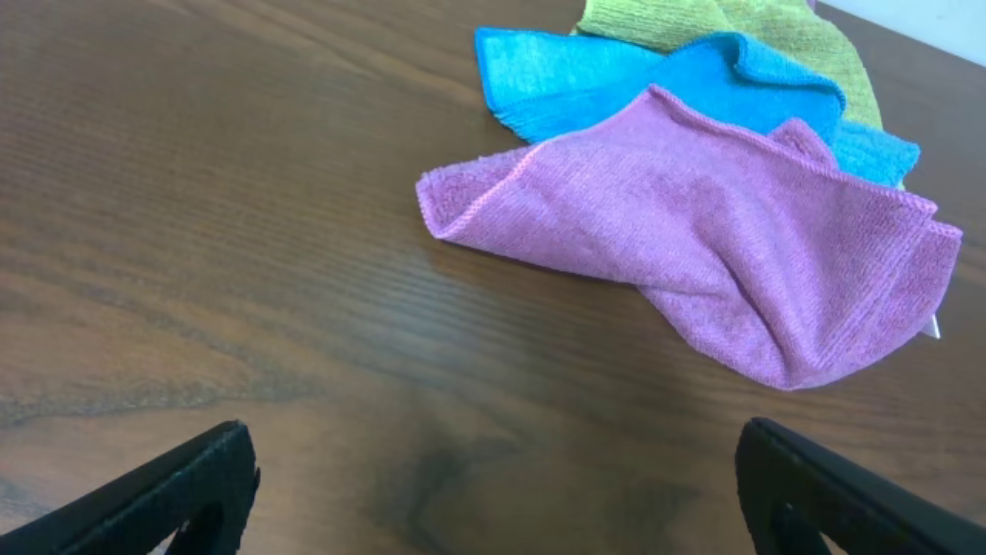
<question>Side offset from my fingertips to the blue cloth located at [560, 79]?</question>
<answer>Estimate: 0.043 meters right.</answer>
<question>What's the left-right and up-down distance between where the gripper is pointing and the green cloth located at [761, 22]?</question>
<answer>Just 0.185 meters right and 0.088 meters up.</answer>
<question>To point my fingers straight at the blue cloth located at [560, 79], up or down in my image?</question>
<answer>It's up.</answer>
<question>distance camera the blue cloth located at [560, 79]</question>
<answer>The blue cloth located at [560, 79] sits about 0.311 meters away.</answer>
